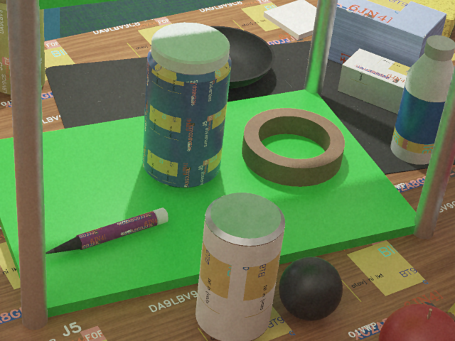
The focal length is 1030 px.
which nearer the ball at pixel (311,288) or the surface at (429,138): The ball at pixel (311,288).
depth reading for the marker at pixel (113,231): 957 mm.
less depth (the surface at (97,275) vs the surface at (50,3)): The surface at (50,3).
the jar at pixel (185,104) to the bottle at pixel (424,101) straight line: 267 mm.
line length the surface at (184,290) to the ball at pixel (311,288): 123 mm.
